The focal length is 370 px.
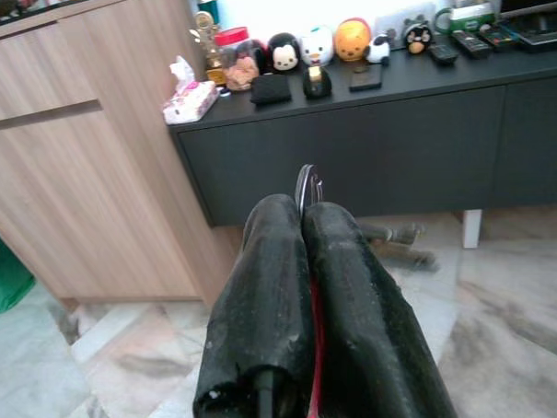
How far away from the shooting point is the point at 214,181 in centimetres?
105.5

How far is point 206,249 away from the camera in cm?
113.7

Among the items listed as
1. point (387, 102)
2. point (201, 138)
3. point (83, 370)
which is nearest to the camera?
point (387, 102)

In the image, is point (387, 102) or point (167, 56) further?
point (167, 56)

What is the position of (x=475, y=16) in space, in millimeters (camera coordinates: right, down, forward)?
(541, -530, 1009)

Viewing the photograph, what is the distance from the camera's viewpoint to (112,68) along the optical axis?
0.802 metres

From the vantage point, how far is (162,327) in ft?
3.860

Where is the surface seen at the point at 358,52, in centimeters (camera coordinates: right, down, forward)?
(23.1, -45.8, 106.6)

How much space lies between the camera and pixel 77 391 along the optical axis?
1.061 meters

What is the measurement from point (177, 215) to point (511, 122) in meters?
0.845

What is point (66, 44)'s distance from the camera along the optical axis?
0.696m

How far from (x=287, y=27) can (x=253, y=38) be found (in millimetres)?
118

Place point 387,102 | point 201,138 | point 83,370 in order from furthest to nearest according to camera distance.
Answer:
point 83,370 → point 201,138 → point 387,102

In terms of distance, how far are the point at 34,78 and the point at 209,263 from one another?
0.660 metres

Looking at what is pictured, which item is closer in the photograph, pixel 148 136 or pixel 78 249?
pixel 148 136

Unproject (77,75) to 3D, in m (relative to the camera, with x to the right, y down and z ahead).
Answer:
(-0.407, -0.272, 0.733)

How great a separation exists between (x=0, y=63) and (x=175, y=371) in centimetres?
86.0

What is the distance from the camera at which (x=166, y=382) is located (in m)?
1.022

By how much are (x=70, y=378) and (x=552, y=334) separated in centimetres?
131.3

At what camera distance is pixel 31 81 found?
762 millimetres

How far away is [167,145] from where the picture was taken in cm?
97.9

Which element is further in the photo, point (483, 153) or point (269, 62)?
point (269, 62)

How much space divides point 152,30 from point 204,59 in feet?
0.944
